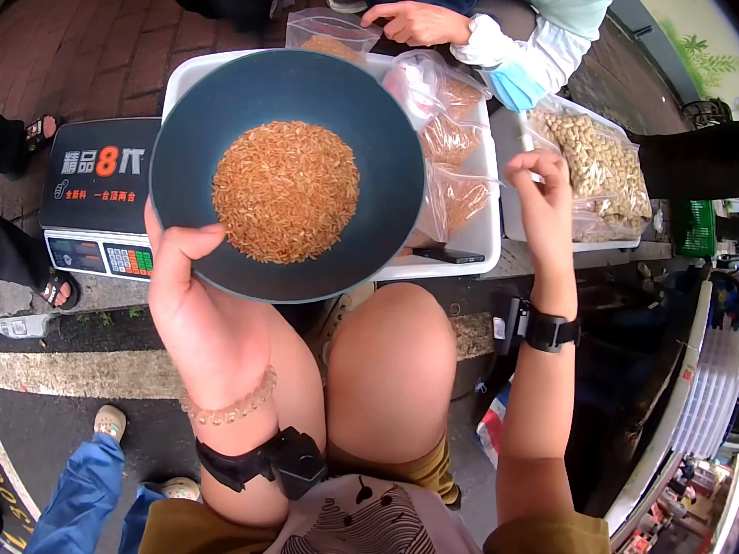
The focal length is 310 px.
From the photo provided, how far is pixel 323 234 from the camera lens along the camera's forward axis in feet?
0.72

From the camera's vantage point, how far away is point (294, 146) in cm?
20.5

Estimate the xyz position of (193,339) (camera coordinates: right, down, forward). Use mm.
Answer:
(-78, 27, 118)

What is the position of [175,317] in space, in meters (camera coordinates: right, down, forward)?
(-0.086, 0.017, 0.115)

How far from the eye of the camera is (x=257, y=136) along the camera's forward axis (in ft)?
0.65

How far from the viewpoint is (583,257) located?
3.307ft

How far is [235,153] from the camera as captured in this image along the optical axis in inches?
7.64

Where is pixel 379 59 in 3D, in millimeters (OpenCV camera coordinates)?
(25, -402, 458)

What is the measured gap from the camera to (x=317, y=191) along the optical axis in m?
0.21

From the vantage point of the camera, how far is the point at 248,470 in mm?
166

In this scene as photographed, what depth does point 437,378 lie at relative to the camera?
0.934ft

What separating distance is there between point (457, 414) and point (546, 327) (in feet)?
2.82

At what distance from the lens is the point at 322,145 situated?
0.21 metres
